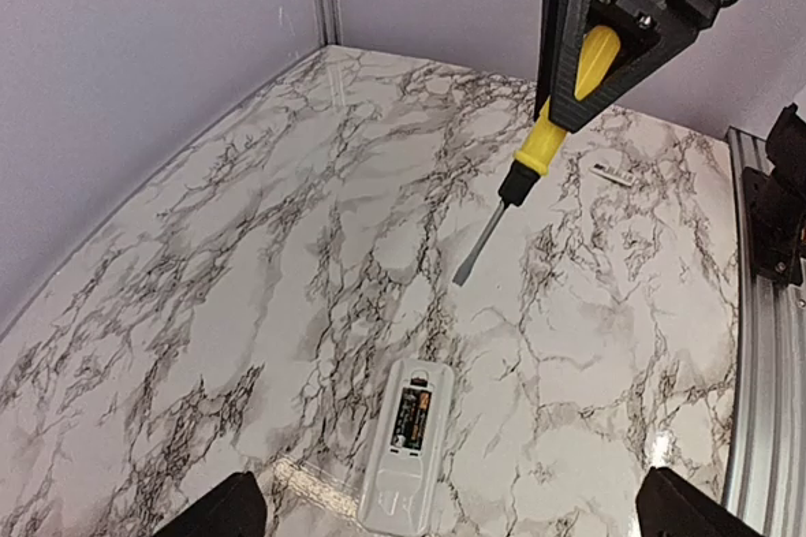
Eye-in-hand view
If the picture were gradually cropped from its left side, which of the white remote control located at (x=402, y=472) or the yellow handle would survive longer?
The yellow handle.
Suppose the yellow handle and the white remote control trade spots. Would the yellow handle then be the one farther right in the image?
No.
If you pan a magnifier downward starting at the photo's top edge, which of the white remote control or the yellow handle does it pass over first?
The yellow handle.
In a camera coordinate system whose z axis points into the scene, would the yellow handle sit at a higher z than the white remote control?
No.
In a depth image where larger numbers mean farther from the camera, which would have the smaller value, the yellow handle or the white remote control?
The yellow handle.
